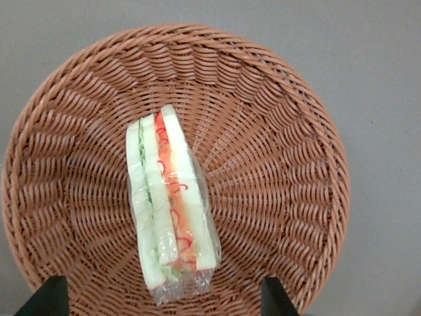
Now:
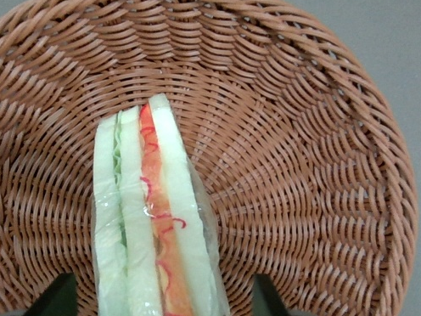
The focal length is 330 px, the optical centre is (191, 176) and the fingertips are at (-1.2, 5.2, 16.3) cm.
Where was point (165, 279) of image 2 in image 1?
[176, 219]
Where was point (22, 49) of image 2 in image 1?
[76, 81]
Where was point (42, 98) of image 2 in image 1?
[87, 111]
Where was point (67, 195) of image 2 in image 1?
[107, 179]
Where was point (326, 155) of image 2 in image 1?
[289, 140]
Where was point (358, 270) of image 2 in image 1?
[314, 221]
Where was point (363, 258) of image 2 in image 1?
[317, 212]
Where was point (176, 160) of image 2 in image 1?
[181, 148]
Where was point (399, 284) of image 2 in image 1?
[339, 227]
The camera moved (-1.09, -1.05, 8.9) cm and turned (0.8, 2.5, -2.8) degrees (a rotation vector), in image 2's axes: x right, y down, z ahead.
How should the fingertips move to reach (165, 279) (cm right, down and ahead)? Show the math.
Same point in image 1: (176, 219)
Lens distortion: small
With the camera's turn undone = (176, 219) rotated by (-0.8, -2.5, 2.8) degrees = (159, 223)
Shift in y = 223 - 279 = -56 px
Pixels from centre = 223 - 176 = 47 px
Depth = (focal length × move down - pixels from centre × move ahead) / shift = (330 × (-1.05) - 47 × 8.9) / (-56) = (-346.5 - 418.3) / (-56) = -764.8 / (-56) = 13.7 cm
Right of the camera = (x - centre x) × depth / focal length = (165 - 191) × 13.7 / 330 = -1.1 cm
Down from the camera = (y - centre y) × depth / focal length = (279 - 176) × 13.7 / 330 = 4.3 cm
From the fingertips = (right, down, depth) - fingertips = (-1.1, 4.3, 13.7) - (-1.2, 5.2, 16.3) = (0.1, -0.9, -2.6) cm
Is that point where the fingertips would close? maybe
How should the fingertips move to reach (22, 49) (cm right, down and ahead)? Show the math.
Same point in image 1: (76, 81)
Lens distortion: small
With the camera's turn undone = (76, 81) rotated by (-0.8, -2.5, 2.8) degrees = (65, 79)
Shift in x = 65 - 22 = 43 px
Pixels from centre = 65 - 191 = -126 px
Depth = (focal length × move right - pixels from centre × move ahead) / shift = (330 × (-1.09) - (-126) × 8.9) / 43 = (-359.7 - (-1121.4)) / 43 = 761.7 / 43 = 17.7 cm
Right of the camera ≈ -9.2 cm
Down from the camera ≈ -6.9 cm
From the fingertips = (right, down, depth) - fingertips = (-9.2, -6.9, 17.7) - (-1.2, 5.2, 16.3) = (-8.0, -12.1, 1.4) cm
Is that point where the fingertips would close? no
